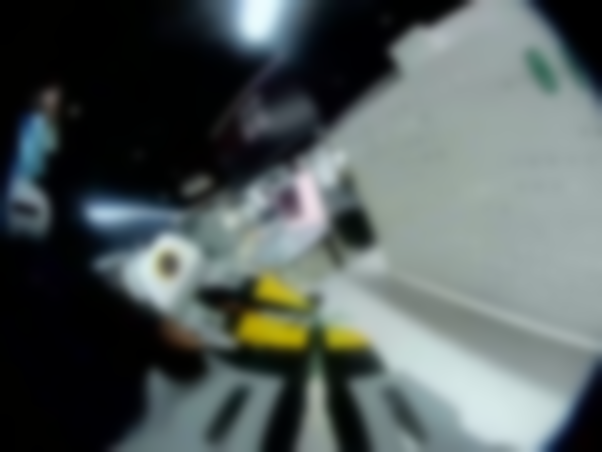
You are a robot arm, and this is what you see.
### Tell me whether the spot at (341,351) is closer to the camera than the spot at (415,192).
yes

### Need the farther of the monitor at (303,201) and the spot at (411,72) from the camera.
the monitor at (303,201)

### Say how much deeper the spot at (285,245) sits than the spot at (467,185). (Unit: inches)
about 23.8 inches

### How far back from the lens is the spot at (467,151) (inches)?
about 6.5 inches

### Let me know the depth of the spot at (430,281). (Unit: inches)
about 13.2 inches

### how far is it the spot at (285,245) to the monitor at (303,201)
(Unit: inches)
about 7.5 inches

